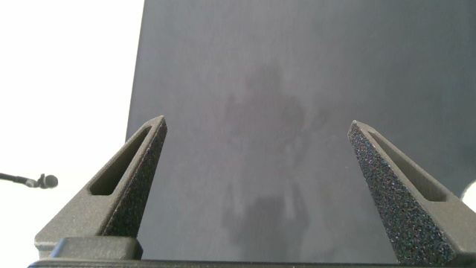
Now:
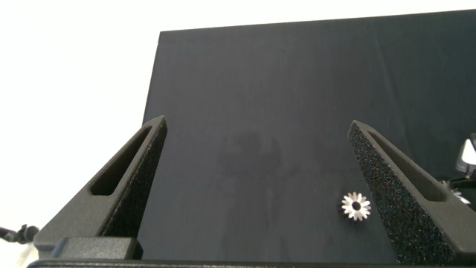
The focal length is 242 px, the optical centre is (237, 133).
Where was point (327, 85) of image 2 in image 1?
[374, 23]
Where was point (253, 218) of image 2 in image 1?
[267, 197]
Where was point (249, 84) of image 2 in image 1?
[267, 22]
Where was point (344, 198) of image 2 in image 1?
hidden
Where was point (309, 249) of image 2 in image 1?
[333, 237]
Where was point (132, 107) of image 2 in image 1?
[119, 55]
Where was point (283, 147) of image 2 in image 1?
[309, 109]
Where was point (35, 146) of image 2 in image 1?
[13, 102]
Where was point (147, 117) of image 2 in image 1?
[138, 67]
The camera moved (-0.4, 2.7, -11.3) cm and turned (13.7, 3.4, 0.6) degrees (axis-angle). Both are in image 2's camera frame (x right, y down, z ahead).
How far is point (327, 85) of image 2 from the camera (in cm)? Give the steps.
In image 1: (374, 23)
Lens distortion: small
Without the rotation = (374, 23) rotated by (-13.7, -3.4, -0.6) degrees = (346, 88)
Disparity in x = 346 - 327 = 19 px
Pixels from centre = 346 - 237 = 109 px
Depth = (focal length × move right - pixels from centre × move ahead) / disparity = (242 × (-0.4) - 109 × (-11.3)) / 19 = (-96.8 - (-1231.7)) / 19 = 1134.9 / 19 = 59.7 cm
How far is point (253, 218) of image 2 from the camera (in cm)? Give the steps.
In image 1: (267, 197)
Lens distortion: small
Without the rotation = (267, 197) rotated by (-13.7, -3.4, -0.6) degrees = (256, 264)
Disparity in y = 264 - 218 = 46 px
Pixels from centre = 264 - 133 = 131 px
Depth = (focal length × move down - pixels from centre × move ahead) / disparity = (242 × 2.7 - 131 × (-11.3)) / 46 = (653.4 - (-1480.3)) / 46 = 2133.7 / 46 = 46.4 cm
